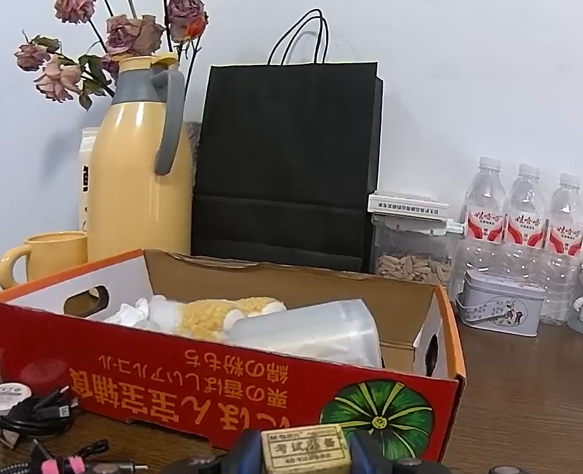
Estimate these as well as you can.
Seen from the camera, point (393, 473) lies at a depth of 9cm.
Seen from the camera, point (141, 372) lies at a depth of 24cm.
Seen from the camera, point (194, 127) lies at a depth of 66cm.
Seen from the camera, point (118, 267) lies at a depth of 44cm.
